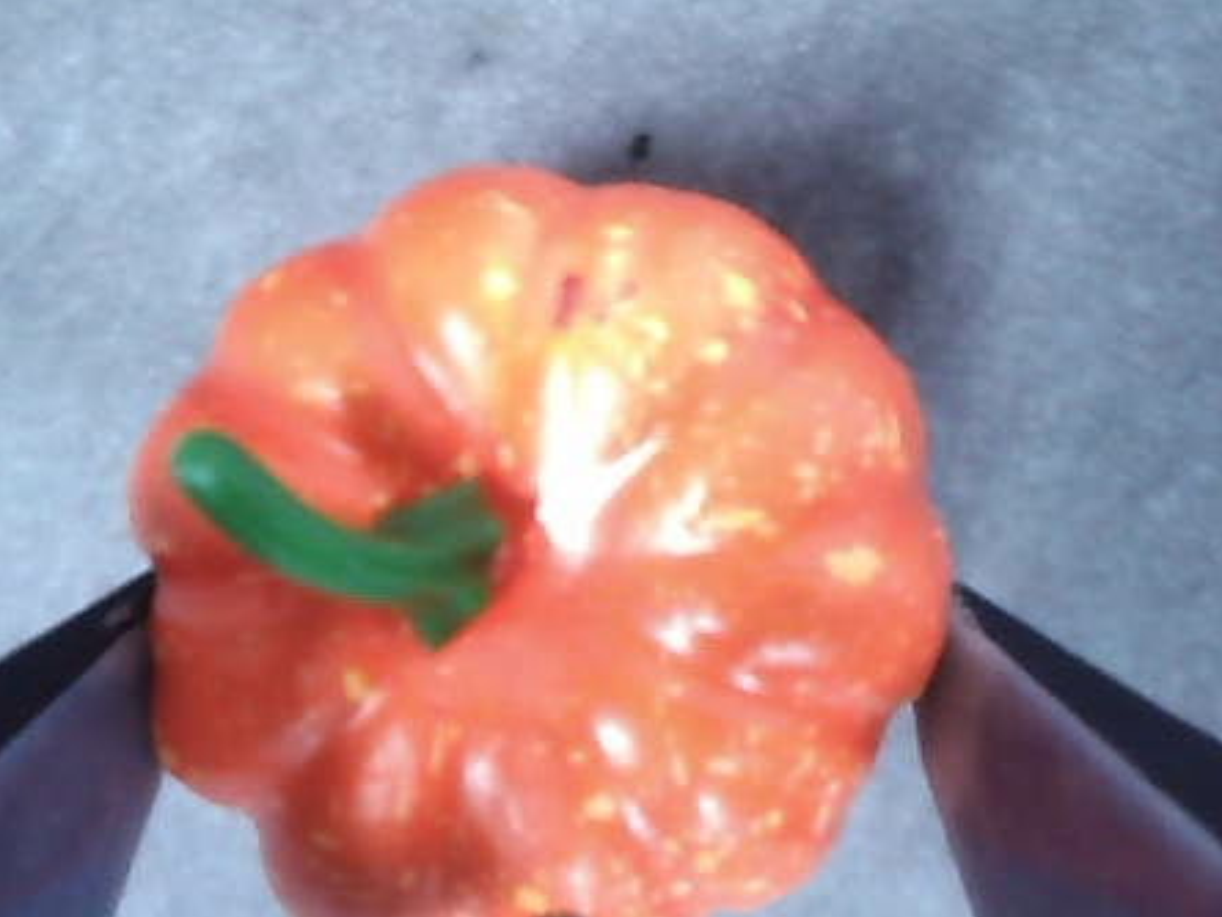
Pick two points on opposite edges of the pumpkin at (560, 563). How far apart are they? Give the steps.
Physical size ≈ 6.8 cm
Endpoints: (147, 552), (951, 575)
Size in the image = √((951 − 147)² + (575 − 552)²) = 804 px
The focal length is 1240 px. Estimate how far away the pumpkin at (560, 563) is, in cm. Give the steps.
Distance from the camera = focal length × physical size / size in the image = 1240 × 6.8 / 804 = 10.5 cm
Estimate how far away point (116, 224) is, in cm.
16.7
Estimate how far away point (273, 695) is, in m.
0.099
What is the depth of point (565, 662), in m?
0.097
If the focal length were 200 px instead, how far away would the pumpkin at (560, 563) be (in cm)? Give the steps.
Distance from the camera = focal length × physical size / size in the image = 200 × 6.8 / 804 = 1.7 cm
